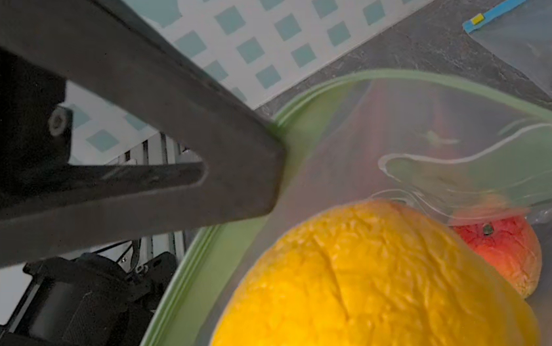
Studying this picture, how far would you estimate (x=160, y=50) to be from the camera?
0.09m

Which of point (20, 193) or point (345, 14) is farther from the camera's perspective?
point (345, 14)

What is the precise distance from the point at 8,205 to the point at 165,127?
37 mm

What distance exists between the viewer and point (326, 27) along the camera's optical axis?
0.63m

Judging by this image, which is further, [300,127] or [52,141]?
[52,141]

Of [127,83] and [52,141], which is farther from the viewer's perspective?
[52,141]

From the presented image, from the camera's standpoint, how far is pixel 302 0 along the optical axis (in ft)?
1.97

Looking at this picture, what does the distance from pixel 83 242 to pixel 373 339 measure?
0.208 ft

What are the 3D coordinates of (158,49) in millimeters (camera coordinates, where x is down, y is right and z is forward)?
(-22, -21, 92)

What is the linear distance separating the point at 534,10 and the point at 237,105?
1.645 feet

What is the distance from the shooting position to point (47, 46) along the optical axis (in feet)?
0.29

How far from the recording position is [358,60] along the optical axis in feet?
1.87

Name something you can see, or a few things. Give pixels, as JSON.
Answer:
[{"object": "green-printed zip-top bag", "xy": [535, 170]}]

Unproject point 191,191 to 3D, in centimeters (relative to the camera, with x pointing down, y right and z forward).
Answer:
(0.4, -1.6, 9.9)

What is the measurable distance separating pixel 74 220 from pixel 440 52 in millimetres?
490

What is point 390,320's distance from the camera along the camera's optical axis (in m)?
0.07

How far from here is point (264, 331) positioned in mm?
80

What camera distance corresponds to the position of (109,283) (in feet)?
1.28
